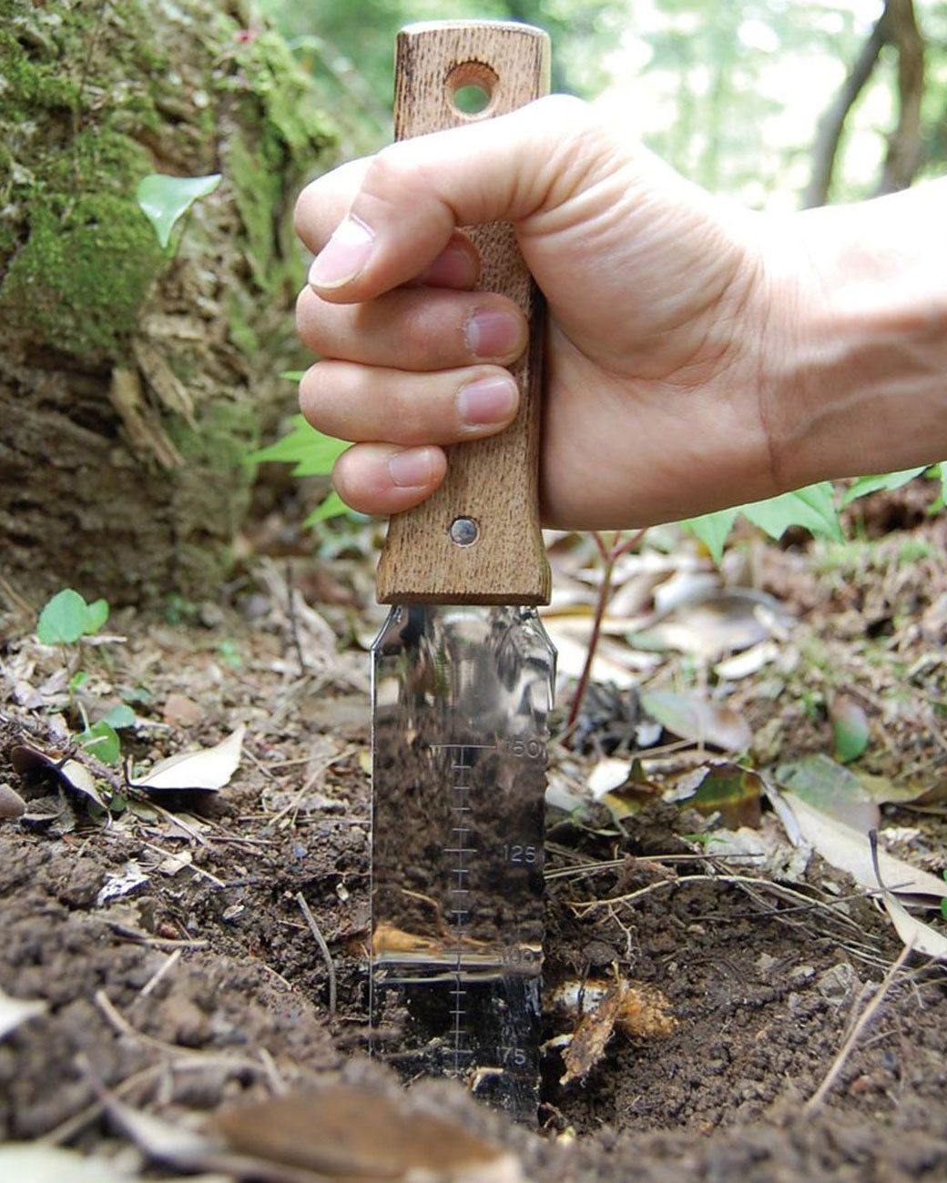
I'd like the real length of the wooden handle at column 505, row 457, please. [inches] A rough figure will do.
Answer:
5 in
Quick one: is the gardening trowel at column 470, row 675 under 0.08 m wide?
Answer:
yes
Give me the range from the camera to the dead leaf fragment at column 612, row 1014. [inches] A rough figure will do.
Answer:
15 in
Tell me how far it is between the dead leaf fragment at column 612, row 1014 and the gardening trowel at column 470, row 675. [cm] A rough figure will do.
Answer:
9 cm
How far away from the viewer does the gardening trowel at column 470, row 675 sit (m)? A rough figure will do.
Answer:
0.39 m
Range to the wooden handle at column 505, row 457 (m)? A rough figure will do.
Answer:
0.38 m
